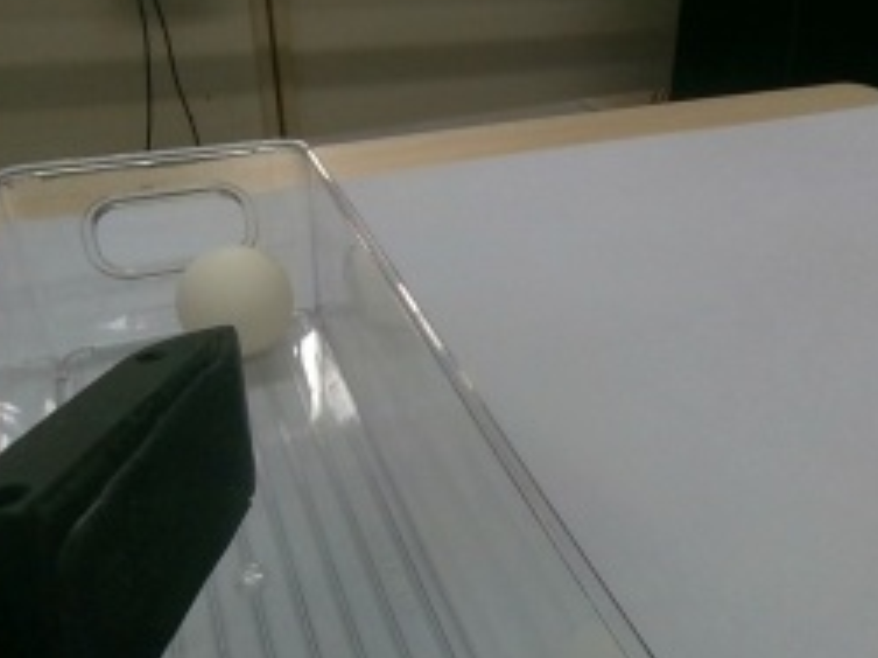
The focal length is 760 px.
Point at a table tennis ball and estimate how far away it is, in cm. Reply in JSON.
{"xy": [236, 292], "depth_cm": 26.3}
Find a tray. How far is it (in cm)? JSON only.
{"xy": [404, 579], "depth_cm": 20.5}
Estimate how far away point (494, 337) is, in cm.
30.0
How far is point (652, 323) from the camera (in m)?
0.317
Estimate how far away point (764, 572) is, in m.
0.215
